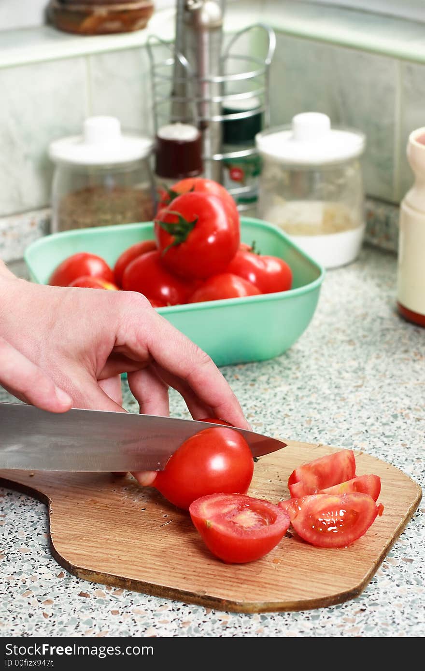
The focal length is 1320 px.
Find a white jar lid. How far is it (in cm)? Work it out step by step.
Pixel: (310, 141)
Edge pixels: (255, 140), (364, 141)
Apparent size = √((364 − 255)² + (141 − 140)²) = 109 px
Real size ≈ 10.2 cm
Distance from the camera = focal length × real size ÷ apparent size = 1320 × 10.2 ÷ 109 = 123.5 cm
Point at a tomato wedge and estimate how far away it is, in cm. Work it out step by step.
Pixel: (332, 517)
Edge pixels: (290, 520), (382, 512)
Apparent size = √((382 − 290)² + (520 − 512)²) = 92 px
Real size ≈ 6.0 cm
Distance from the camera = focal length × real size ÷ apparent size = 1320 × 6.0 ÷ 92 = 86.1 cm
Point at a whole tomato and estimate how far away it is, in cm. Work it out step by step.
Pixel: (206, 466)
Edge pixels: (158, 489), (249, 449)
Apparent size = √((249 − 158)² + (489 − 449)²) = 99 px
Real size ≈ 6.7 cm
Distance from the camera = focal length × real size ÷ apparent size = 1320 × 6.7 ÷ 99 = 89.3 cm
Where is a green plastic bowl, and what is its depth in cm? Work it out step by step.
Pixel: (211, 317)
Edge pixels: (30, 245), (310, 317)
Apparent size = √((310 − 30)² + (317 − 245)²) = 289 px
Real size ≈ 23.6 cm
Distance from the camera = focal length × real size ÷ apparent size = 1320 × 23.6 ÷ 289 = 107.8 cm
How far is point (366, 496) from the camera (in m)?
0.869
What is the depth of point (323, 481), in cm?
91.3
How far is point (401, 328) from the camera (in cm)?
115.5
